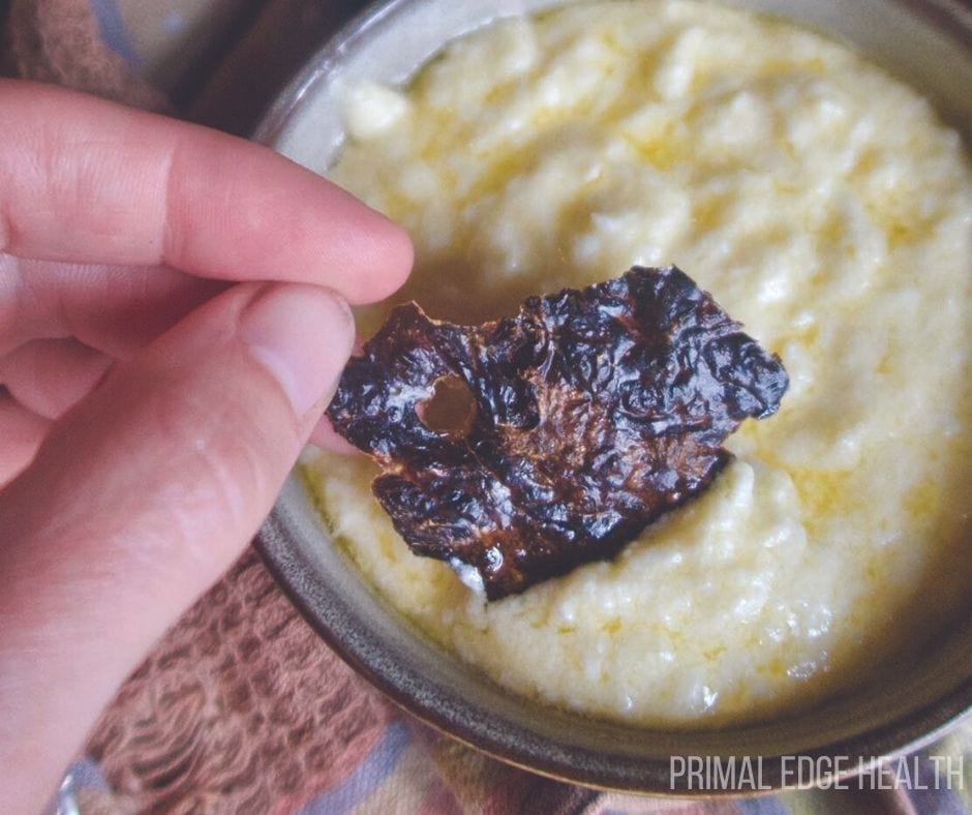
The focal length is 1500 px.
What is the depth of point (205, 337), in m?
0.151
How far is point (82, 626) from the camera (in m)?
0.135
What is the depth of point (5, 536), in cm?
13.6
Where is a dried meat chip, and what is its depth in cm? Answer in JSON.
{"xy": [552, 422], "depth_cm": 16.6}
